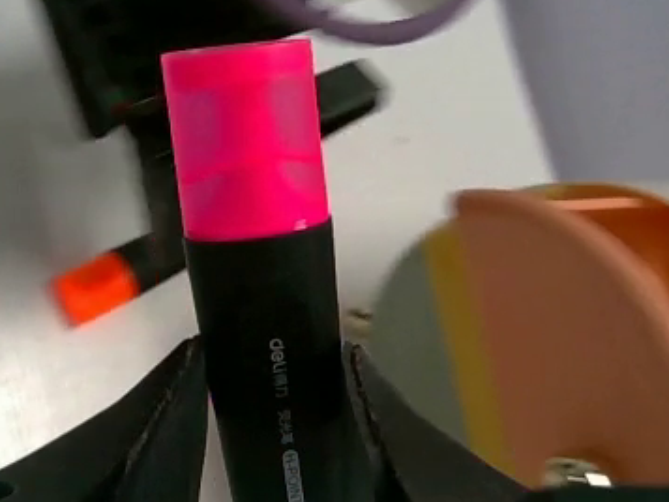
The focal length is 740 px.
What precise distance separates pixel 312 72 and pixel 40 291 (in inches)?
10.49

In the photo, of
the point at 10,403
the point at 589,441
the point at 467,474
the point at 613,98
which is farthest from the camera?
the point at 613,98

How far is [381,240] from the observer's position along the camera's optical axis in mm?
501

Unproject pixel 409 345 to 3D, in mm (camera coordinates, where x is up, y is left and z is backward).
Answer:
(-51, -40, -392)

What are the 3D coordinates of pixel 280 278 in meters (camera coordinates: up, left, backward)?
(-0.005, 0.010, -0.130)

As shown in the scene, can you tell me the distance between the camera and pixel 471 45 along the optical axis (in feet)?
2.054

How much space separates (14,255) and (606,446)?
27.4 centimetres

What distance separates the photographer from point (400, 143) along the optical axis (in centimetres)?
54.0

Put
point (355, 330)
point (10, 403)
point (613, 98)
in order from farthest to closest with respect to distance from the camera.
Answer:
point (613, 98), point (355, 330), point (10, 403)

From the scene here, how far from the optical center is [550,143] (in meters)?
0.665

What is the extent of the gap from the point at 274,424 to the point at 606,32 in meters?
0.582

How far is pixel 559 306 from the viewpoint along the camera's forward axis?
0.250m

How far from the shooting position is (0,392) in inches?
12.90

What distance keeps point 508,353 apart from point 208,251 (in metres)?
0.168

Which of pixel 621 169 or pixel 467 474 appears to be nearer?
pixel 467 474

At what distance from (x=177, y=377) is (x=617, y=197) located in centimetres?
24.3

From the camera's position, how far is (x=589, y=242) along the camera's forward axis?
243mm

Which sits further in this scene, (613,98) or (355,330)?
(613,98)

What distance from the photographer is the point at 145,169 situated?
0.258 metres

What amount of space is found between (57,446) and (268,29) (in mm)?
209

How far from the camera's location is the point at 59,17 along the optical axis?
0.908ft

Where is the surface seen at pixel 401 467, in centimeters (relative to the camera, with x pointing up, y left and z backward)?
(-2.5, -0.8, -8.5)

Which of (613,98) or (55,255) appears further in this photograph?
(613,98)
